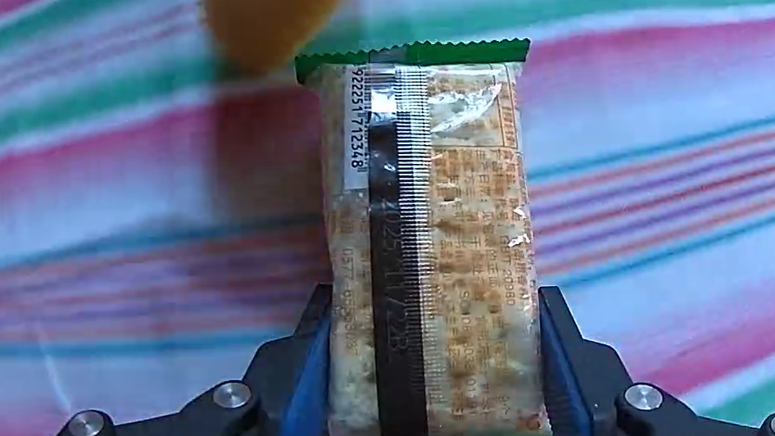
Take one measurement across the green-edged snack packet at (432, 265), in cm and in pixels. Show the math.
True size ≈ 4.4 cm
Opposite edges: (333, 271), (533, 260)
Size in pixels = √((533 − 333)² + (271 − 260)²) = 200 px
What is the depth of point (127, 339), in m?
0.119
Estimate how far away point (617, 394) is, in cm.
7.9
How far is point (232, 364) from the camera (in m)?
0.118
